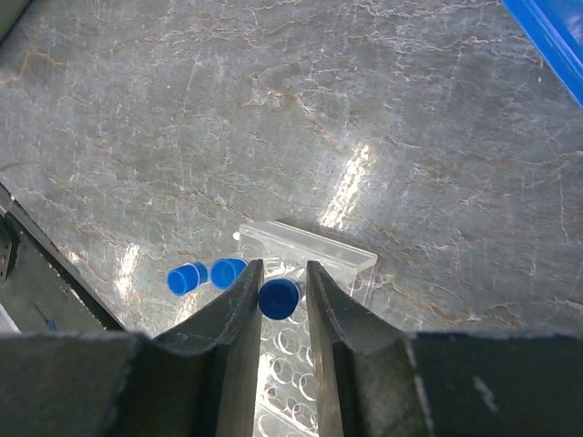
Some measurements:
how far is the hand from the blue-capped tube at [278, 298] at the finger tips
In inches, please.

Looks like 0.6 in.

